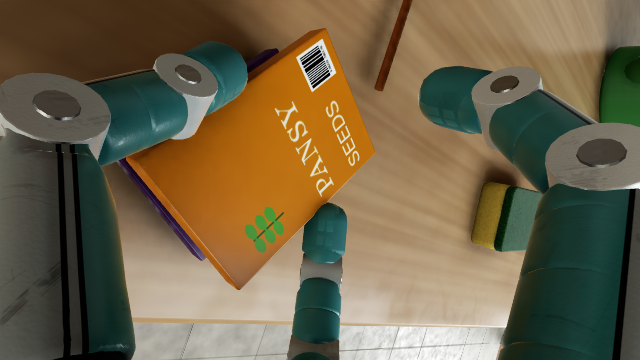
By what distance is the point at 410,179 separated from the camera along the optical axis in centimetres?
29.8

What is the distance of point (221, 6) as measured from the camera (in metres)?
0.175

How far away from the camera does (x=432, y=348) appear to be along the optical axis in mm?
2348

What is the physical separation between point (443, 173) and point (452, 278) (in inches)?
4.54

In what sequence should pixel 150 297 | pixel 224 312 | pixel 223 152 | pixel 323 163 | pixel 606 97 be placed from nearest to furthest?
pixel 223 152
pixel 323 163
pixel 150 297
pixel 224 312
pixel 606 97

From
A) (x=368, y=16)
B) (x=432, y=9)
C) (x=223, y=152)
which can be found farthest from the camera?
(x=432, y=9)

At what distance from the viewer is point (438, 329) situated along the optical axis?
2356mm

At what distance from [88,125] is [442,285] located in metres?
0.353

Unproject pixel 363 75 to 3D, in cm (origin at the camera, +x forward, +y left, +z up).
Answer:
(24.4, -2.8, 6.7)

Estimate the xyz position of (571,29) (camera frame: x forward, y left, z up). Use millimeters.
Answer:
(466, -309, 185)

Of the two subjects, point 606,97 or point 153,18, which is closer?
point 153,18

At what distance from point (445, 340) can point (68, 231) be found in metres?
2.737

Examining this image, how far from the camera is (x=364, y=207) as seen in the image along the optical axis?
10.54 inches

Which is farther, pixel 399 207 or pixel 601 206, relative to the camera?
pixel 399 207

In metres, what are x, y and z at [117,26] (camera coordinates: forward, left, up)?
(0.150, 0.080, 0.061)

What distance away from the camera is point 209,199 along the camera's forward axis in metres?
0.124

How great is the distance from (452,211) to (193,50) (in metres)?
0.298

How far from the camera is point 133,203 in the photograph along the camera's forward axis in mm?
165

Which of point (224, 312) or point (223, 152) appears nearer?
point (223, 152)

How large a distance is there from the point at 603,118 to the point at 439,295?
1.507ft

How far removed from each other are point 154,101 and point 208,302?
14.1cm

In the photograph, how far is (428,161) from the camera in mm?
311

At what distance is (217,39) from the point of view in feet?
0.581
